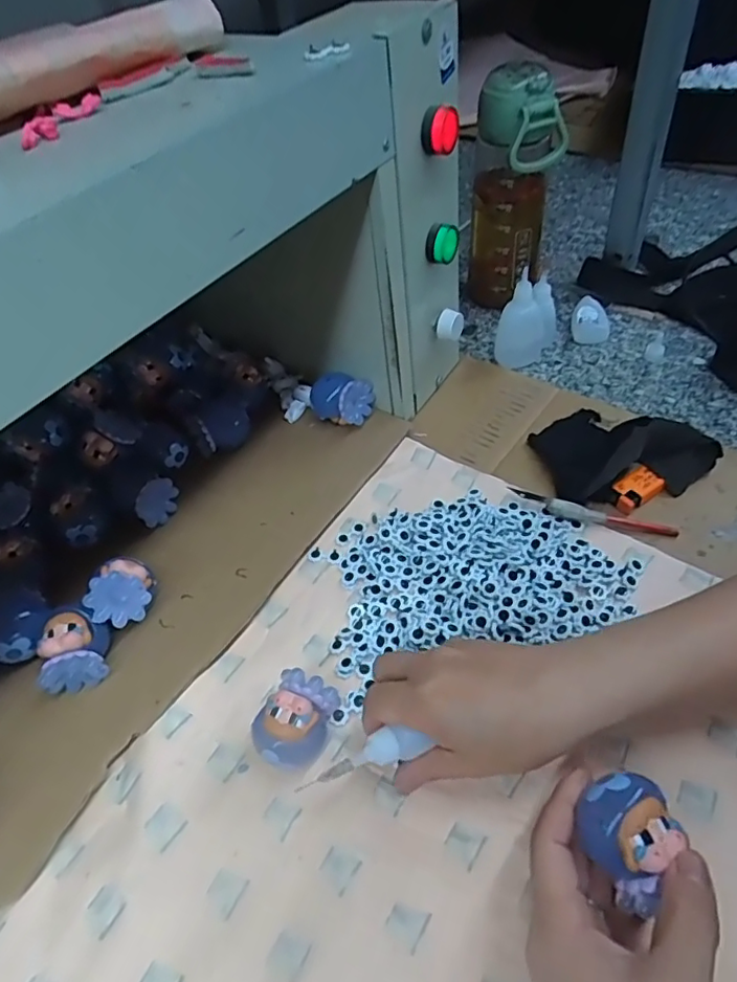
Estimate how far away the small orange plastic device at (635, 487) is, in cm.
45.2
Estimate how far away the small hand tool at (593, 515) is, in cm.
44.3
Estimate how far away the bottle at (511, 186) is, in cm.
57.9
